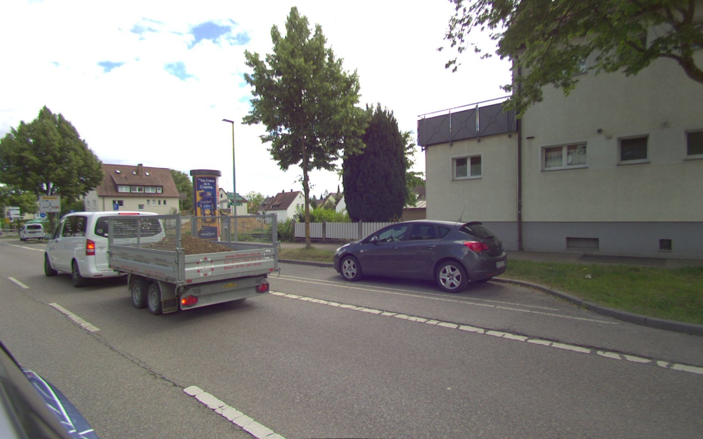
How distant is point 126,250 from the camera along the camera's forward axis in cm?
782

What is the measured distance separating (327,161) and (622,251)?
10429 mm

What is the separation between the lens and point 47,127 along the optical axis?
34.4m

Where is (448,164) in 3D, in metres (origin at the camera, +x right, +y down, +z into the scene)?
(3.98, -2.03, 14.19)

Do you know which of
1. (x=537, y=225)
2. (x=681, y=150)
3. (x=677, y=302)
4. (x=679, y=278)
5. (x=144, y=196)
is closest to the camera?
(x=677, y=302)

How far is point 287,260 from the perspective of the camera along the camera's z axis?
6323 mm

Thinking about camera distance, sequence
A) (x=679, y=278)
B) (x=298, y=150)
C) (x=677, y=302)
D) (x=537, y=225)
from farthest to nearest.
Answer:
(x=298, y=150), (x=537, y=225), (x=679, y=278), (x=677, y=302)

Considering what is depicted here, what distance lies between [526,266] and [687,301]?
136 inches

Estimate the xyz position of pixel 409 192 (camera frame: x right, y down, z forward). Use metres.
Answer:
(3.03, -1.17, 17.50)

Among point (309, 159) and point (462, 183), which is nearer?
point (462, 183)

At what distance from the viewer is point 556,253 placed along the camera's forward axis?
11.7 metres

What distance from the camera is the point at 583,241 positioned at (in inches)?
459

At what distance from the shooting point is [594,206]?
11.2m

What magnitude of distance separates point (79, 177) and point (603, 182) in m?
43.4

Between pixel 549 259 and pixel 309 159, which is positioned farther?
pixel 309 159

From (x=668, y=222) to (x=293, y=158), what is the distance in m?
13.0

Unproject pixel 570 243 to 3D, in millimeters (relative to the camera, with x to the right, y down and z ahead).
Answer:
(7315, 803, 11898)

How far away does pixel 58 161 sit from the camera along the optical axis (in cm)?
3525

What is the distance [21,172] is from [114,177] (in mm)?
39656

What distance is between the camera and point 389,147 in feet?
54.7

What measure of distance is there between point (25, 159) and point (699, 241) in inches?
1768

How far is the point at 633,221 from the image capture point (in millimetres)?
10587

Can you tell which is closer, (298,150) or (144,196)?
(298,150)
